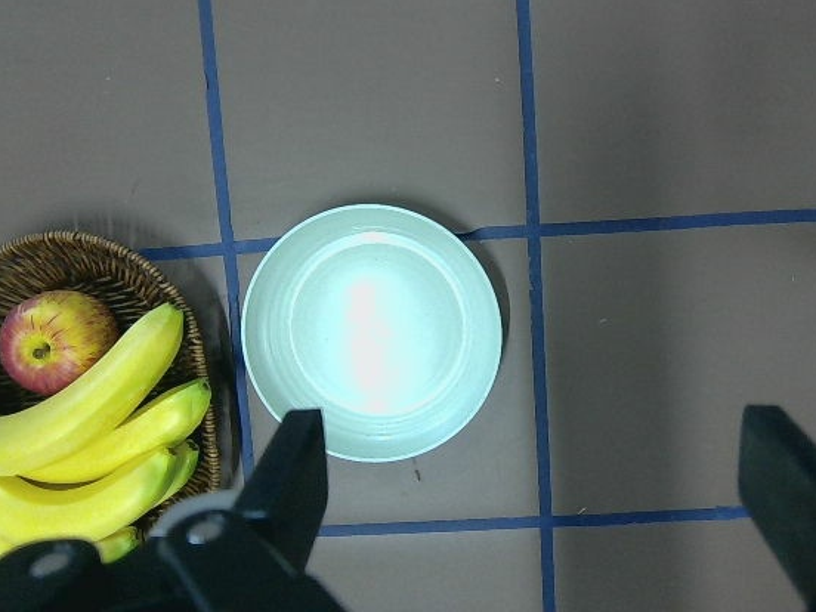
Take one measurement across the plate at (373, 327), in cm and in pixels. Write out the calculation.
Actual span: about 19.8 cm
Edges: (262, 260), (482, 401)
Span in the image = sqrt((482 - 262)^2 + (401 - 260)^2) = 261 px
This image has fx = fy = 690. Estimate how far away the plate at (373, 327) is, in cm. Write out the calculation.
Depth = focal length * actual span / span in the image = 690 * 19.8 / 261 = 52.3 cm
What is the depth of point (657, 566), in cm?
56.5
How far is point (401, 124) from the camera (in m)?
0.526
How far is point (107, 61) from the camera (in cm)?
52.4
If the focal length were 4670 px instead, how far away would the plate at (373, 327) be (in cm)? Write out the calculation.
Depth = focal length * actual span / span in the image = 4670 * 19.8 / 261 = 354.3 cm
